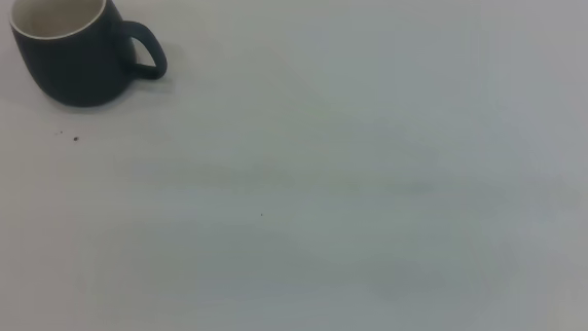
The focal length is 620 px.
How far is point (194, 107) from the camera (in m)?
0.587
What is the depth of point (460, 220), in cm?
53.0
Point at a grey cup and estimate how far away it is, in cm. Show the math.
Position in the image: (72, 63)
Edge pixels: (25, 64), (122, 18)
Size in the image = √((122 - 25)² + (64 - 18)²) = 107 px
Actual size ≈ 9.5 cm
Distance from the camera = focal length × actual size / size in the image = 620 × 9.5 / 107 = 55.0 cm
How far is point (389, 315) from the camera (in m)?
0.492
